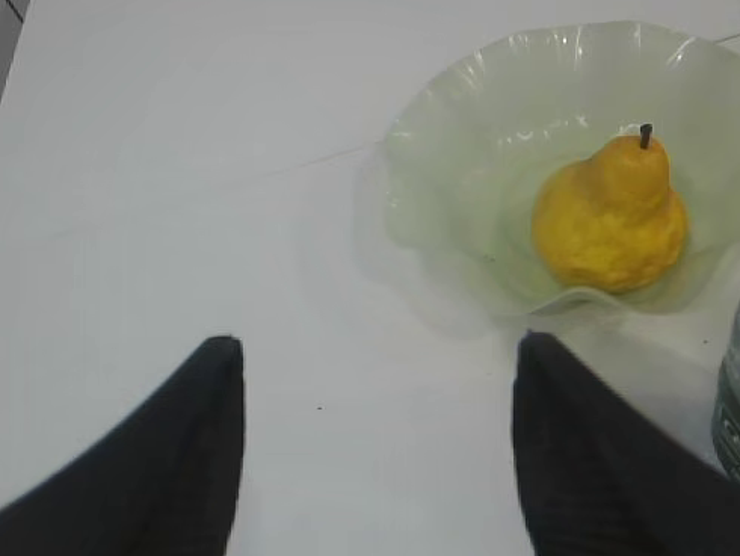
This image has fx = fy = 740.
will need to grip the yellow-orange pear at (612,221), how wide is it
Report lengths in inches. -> 2.9 in
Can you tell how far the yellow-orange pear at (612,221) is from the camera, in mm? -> 350 mm
